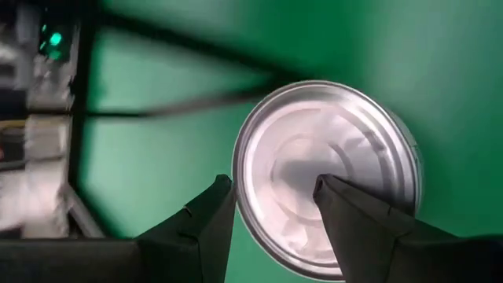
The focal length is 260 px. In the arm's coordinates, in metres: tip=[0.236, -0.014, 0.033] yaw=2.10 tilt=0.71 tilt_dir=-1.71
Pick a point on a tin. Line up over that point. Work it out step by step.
Tin: at (295, 161)
Spot straight below the gripper: (279, 187)
Offset right in the picture ~ 0.008 m
Offset up in the picture ~ 0.012 m
Picture right, in the arm's axes = (cos(yaw), sin(yaw)) = (cos(2.10), sin(2.10)) = (-0.505, 0.863)
Picture up, in the arm's axes = (-sin(yaw), cos(yaw)) = (-0.863, -0.505)
Move = offset right * picture right + offset up * picture up = 0.008 * (-0.505, 0.863) + 0.012 * (-0.863, -0.505) = (-0.014, 0.001) m
New position = tip + move = (0.236, -0.014) + (-0.014, 0.001) = (0.222, -0.013) m
Distance to move = sqrt((-0.014)**2 + 0.001**2) = 0.014 m
Already lined up (within 0.02 m)? 0.014 < 0.02, so yes
